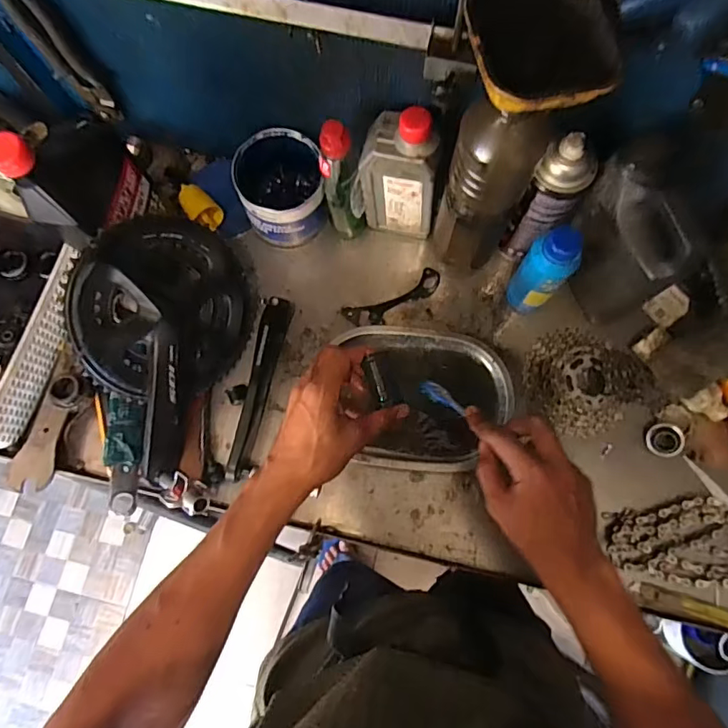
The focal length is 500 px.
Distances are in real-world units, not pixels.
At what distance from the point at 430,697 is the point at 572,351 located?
381 millimetres

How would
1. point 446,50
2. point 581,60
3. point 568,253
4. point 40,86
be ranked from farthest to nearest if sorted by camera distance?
point 40,86, point 568,253, point 446,50, point 581,60

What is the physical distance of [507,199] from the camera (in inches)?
17.76

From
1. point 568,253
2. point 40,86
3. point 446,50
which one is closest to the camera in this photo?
point 446,50

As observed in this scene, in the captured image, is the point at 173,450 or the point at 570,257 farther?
the point at 173,450

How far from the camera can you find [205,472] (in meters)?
0.552

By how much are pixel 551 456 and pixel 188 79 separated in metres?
0.547

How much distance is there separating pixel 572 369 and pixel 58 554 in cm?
143.9

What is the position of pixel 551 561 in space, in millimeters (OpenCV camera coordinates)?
(152, 160, 411)

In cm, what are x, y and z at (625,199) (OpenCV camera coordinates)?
(23.9, -15.1, 45.1)

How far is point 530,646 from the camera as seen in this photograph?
481 millimetres

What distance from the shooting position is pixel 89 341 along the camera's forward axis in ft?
1.602

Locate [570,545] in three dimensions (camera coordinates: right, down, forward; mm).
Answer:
(168, 147, 411)

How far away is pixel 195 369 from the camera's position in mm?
558

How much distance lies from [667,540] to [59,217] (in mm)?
661

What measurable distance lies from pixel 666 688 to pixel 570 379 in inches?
11.61

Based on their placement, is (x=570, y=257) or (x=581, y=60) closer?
(x=581, y=60)

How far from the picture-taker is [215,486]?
555 mm

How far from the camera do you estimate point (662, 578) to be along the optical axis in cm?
50.9

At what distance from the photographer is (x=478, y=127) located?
0.399 m

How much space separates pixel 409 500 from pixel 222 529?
0.213m

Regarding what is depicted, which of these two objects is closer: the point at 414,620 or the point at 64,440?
the point at 414,620

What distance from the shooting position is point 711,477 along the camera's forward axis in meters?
0.545
